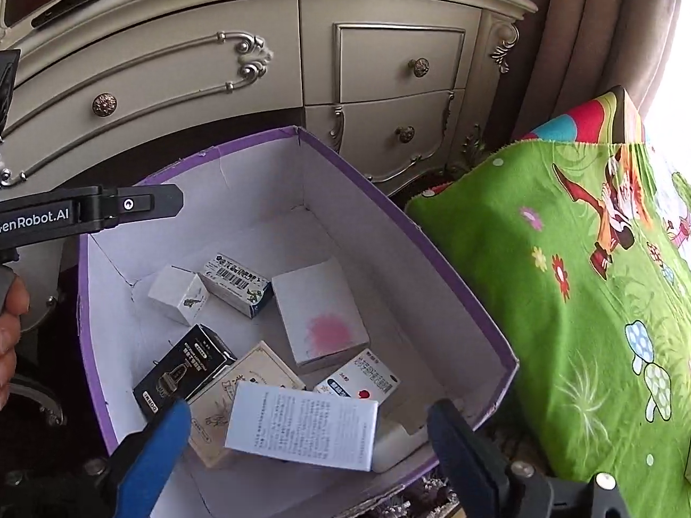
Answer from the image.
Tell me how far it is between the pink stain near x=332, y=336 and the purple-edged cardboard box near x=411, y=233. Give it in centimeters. Somewhere around 10.5 cm.
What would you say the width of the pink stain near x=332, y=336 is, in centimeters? Maybe 3.5 cm.
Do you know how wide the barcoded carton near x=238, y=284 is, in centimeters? Around 3.8 cm across.
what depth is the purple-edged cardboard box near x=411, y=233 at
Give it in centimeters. The depth is 22.7 cm.
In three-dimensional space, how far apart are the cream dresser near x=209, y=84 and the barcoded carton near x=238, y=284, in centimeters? Roughly 22.8 cm.
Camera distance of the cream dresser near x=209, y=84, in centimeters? The cream dresser near x=209, y=84 sits about 28.8 cm away.
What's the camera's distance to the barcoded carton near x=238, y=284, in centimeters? 30.8 cm.
